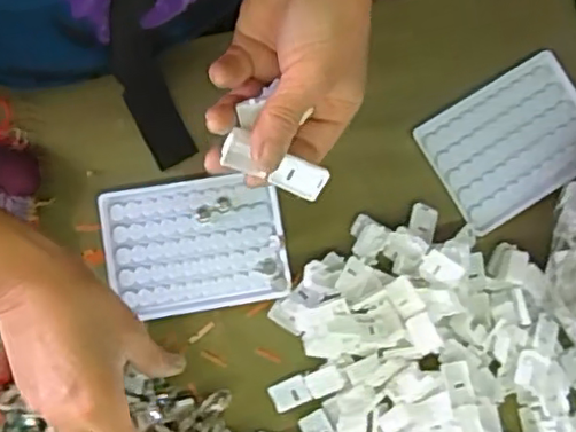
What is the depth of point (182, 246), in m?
0.530
